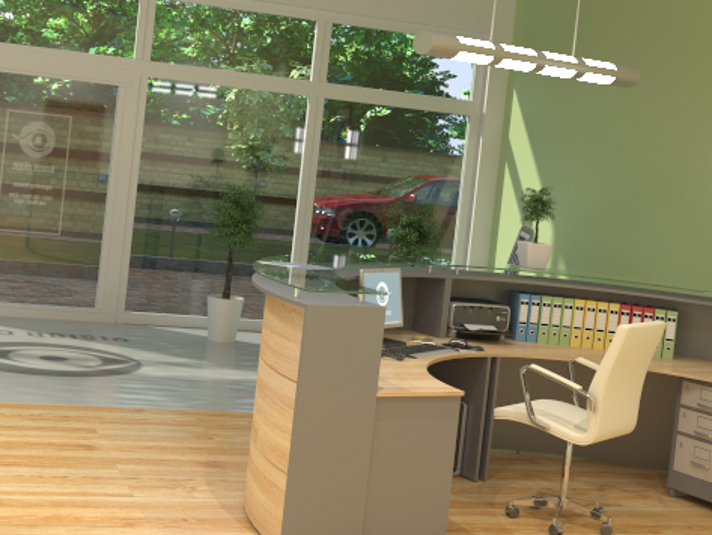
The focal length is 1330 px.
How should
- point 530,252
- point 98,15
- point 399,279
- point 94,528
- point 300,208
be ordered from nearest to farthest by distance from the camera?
point 94,528 < point 399,279 < point 530,252 < point 98,15 < point 300,208

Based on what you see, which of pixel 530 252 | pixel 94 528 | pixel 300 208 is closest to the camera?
pixel 94 528

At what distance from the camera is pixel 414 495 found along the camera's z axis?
19.5ft

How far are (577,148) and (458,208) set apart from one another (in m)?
1.84

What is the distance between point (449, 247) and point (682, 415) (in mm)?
5560

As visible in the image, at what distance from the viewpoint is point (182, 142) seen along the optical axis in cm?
1193

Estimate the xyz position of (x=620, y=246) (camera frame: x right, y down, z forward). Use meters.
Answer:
(2.08, -0.17, 10.50)

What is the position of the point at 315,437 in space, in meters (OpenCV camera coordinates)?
(-0.17, 0.70, 5.59)

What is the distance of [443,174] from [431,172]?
12cm

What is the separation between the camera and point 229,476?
6.92m

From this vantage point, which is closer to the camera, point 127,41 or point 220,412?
point 220,412

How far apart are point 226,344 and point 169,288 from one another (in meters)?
1.01

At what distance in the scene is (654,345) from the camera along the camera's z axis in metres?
6.64

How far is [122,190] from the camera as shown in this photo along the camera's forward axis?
11.8 m

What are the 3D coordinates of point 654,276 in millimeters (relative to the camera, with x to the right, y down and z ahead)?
(2231, 65, 10012)

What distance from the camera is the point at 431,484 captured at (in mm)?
5989

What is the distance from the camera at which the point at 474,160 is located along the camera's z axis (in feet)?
42.0

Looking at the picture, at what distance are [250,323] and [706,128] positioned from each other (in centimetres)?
472

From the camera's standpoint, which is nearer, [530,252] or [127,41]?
[530,252]

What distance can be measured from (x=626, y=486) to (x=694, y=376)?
2.66 feet

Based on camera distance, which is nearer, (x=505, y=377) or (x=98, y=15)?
(x=505, y=377)

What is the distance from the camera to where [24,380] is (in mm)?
8862

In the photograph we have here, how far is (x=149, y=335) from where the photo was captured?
11407mm
